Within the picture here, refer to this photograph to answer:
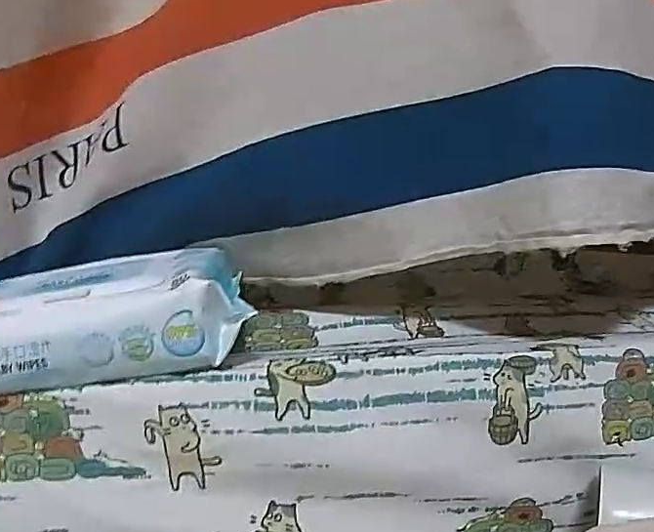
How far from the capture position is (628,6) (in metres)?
0.348

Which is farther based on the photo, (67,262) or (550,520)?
(67,262)

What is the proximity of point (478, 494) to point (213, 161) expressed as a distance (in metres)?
0.281

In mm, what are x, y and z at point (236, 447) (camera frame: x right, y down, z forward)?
(-52, 100, 325)

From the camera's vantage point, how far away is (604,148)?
0.334m

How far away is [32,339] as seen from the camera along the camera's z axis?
0.316 m

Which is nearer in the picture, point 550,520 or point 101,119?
point 550,520

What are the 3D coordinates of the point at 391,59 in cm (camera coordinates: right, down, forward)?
(4.0, -13.9, 38.3)

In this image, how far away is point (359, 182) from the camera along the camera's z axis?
0.398 m

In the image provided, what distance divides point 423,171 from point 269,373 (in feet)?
0.544

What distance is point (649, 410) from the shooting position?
35.8 centimetres

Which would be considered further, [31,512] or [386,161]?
[386,161]

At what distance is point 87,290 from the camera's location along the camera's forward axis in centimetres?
34.3

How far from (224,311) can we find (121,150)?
0.516 ft

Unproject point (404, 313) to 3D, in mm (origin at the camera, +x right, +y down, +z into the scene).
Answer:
(58, 36, 451)

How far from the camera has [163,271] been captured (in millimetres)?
366

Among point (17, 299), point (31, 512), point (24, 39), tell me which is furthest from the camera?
point (24, 39)

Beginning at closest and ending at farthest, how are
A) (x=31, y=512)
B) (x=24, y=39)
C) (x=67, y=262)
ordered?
(x=31, y=512) < (x=24, y=39) < (x=67, y=262)

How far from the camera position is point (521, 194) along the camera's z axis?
1.164ft

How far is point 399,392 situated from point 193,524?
0.475 feet

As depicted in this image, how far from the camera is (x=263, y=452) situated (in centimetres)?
32.7

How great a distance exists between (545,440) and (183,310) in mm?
233

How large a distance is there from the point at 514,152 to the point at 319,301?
0.675ft
